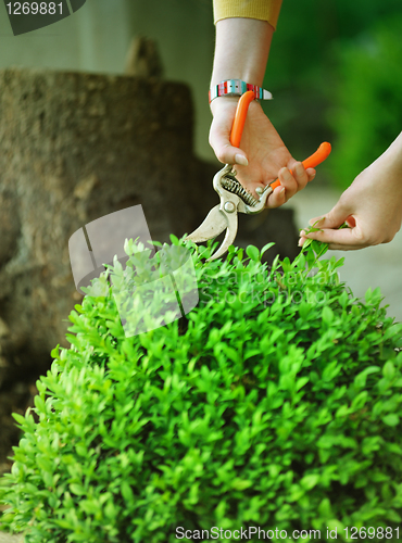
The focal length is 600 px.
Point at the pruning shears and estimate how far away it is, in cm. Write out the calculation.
Pixel: (238, 192)
Edges: (208, 260), (253, 92)
Size in the image = √((253 − 208)² + (260 − 92)²) = 174 px
Real size ≈ 18.1 cm
Distance = focal length × real size / size in the image = 600 × 18.1 / 174 = 62.4 cm
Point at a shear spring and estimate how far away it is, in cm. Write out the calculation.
Pixel: (238, 190)
Edges: (223, 177), (255, 204)
Size in the image = √((255 − 223)² + (204 − 177)²) = 42 px
Real size ≈ 4.5 cm
Distance = focal length × real size / size in the image = 600 × 4.5 / 42 = 64.3 cm
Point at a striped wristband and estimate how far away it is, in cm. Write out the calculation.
Pixel: (237, 90)
Edges: (210, 89), (271, 93)
Size in the image = √((271 − 210)² + (93 − 89)²) = 61 px
Real size ≈ 7.0 cm
Distance = focal length × real size / size in the image = 600 × 7.0 / 61 = 68.9 cm
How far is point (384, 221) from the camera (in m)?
0.618
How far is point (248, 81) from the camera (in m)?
0.702
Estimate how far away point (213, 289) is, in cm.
51.5
